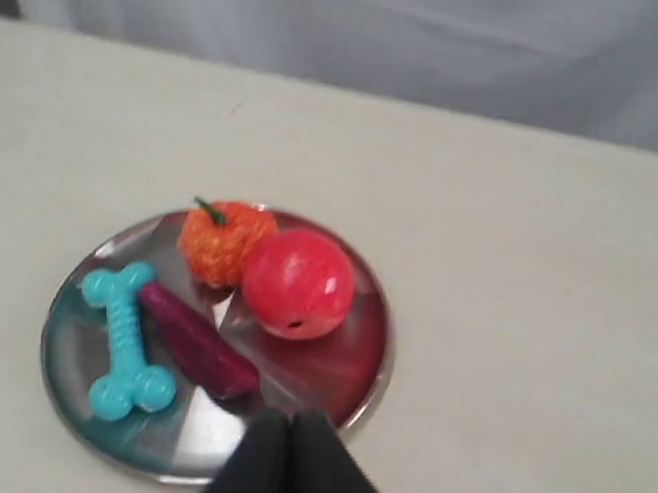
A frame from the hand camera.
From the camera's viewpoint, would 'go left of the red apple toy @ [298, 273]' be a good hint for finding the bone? yes
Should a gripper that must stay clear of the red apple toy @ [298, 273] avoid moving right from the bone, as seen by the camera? yes
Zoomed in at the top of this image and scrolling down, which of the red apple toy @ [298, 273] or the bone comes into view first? the red apple toy
